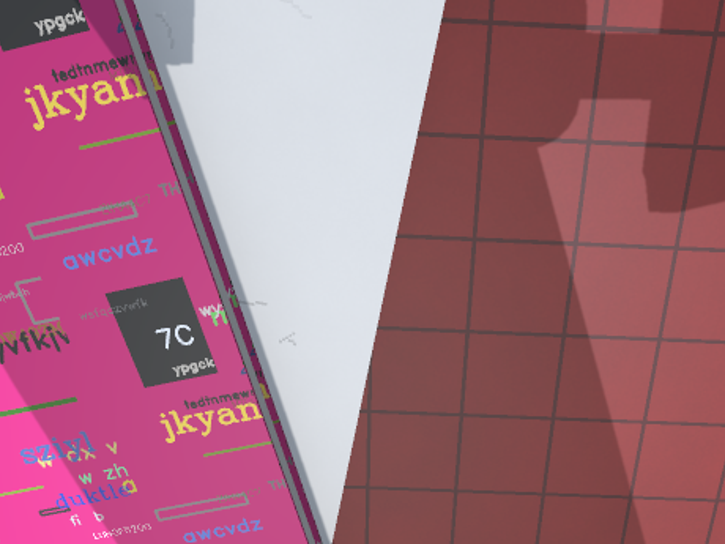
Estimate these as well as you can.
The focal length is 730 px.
Compared with the fingertips, the book near x=19, y=317 sits off to the side by 9 centimetres left.
To aim the arm at the point at x=284, y=232, jog it 3 centimetres left and 1 centimetre up.
The off-center distance of the point at x=721, y=454 from the gripper centerline is 7 centimetres right.
The remaining forward travel before the fingers are even with the book near x=19, y=317 is 8 centimetres.
